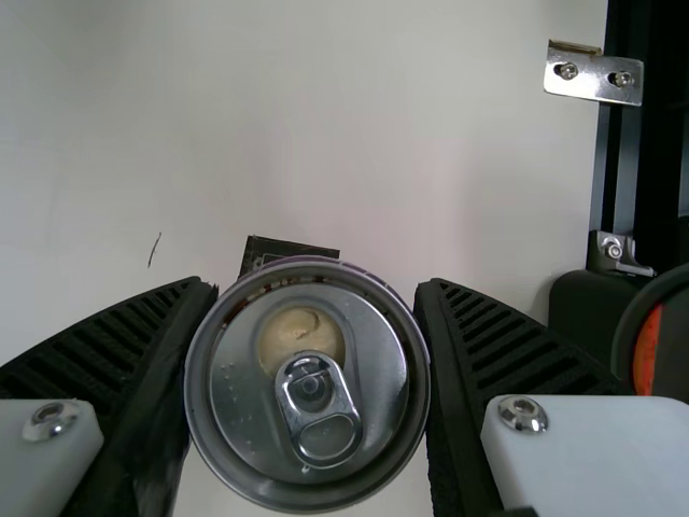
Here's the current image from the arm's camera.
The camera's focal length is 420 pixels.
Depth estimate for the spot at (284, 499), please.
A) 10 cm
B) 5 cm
A) 10 cm
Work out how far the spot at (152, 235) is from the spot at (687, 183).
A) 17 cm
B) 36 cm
B) 36 cm
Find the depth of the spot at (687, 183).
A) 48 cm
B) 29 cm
B) 29 cm
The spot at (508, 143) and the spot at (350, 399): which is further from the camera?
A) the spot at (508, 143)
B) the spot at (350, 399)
A) the spot at (508, 143)
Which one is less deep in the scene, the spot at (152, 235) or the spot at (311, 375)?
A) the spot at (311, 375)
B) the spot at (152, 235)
A) the spot at (311, 375)
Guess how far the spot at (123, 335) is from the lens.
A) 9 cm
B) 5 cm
A) 9 cm
